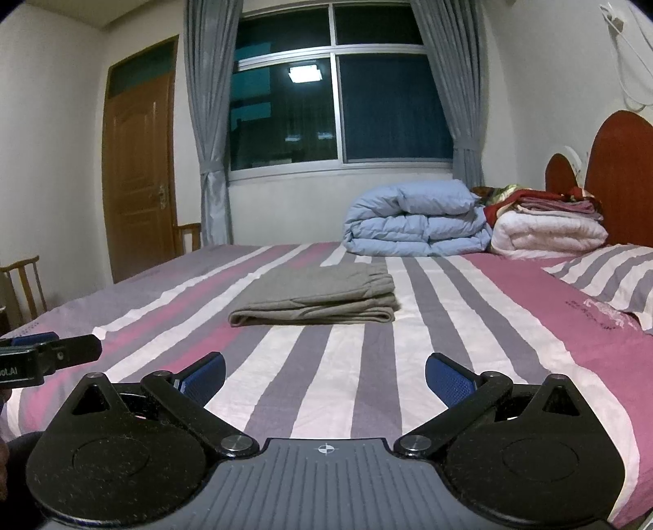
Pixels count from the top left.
Query: Ranking the spot at pixel (x=104, y=269) and the spot at pixel (x=227, y=341) by distance from the camera, which comes out farther? Return JSON.
Result: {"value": "spot at pixel (x=104, y=269)"}
Query: From the spot at pixel (x=455, y=463), how far is the spot at pixel (x=396, y=407)? (in millimeters) Return JSON.
Result: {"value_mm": 259}
Query: Which lies at a shorter distance from the camera: the spot at pixel (x=396, y=407) or the spot at pixel (x=171, y=365)? Return JSON.
Result: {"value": "spot at pixel (x=396, y=407)"}
Query: Please estimate how far the spot at pixel (x=171, y=365) lies from the spot at pixel (x=227, y=341). (in millimeters) Return JSON.
Result: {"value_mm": 102}
Query: Say which is nearer to the lens: the spot at pixel (x=337, y=59) or the spot at pixel (x=154, y=241). Return JSON.
Result: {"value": "spot at pixel (x=337, y=59)"}
